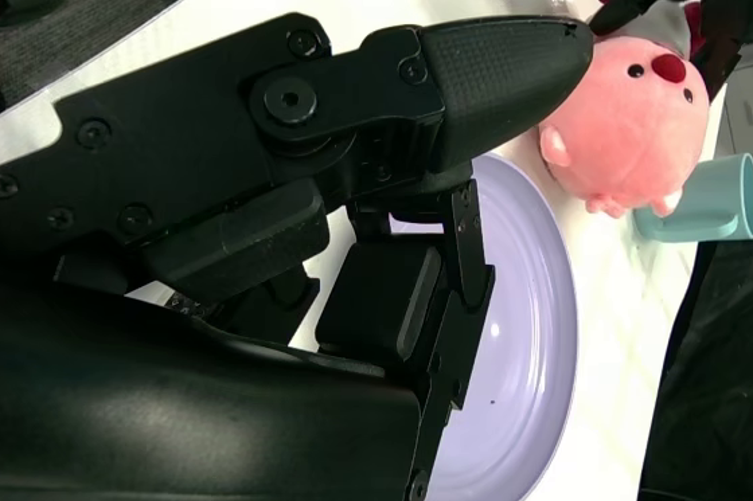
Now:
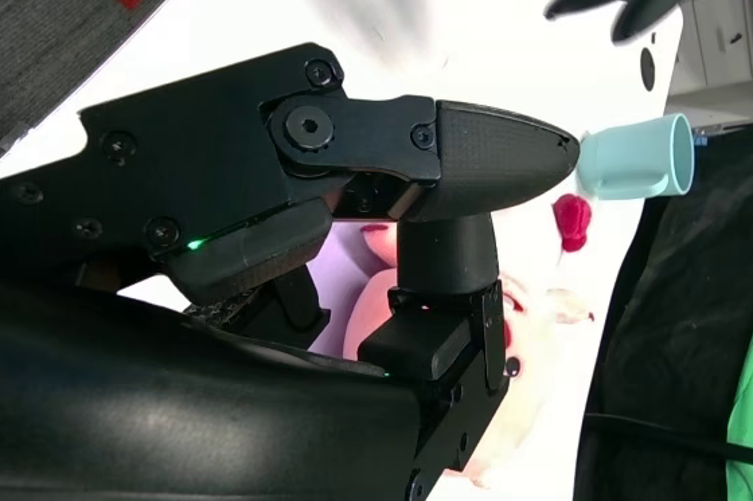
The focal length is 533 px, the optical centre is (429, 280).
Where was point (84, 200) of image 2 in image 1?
on the gripper
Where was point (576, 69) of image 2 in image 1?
hidden
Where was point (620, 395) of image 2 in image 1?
[664, 469]
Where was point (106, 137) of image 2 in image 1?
on the gripper
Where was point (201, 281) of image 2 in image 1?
on the gripper
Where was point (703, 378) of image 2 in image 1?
out of view
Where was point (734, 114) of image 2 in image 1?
out of view
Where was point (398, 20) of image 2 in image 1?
hidden
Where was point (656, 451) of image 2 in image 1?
out of view
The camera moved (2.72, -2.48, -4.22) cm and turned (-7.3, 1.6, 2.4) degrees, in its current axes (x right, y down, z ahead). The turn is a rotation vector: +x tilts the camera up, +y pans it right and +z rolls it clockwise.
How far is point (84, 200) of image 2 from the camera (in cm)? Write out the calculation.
Same point in image 1: it moves with the camera, so can't triangulate
Depth ≈ 6.6 cm
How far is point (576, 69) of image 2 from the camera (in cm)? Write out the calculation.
Same point in image 1: hidden, so can't triangulate
Depth ≈ 56.6 cm
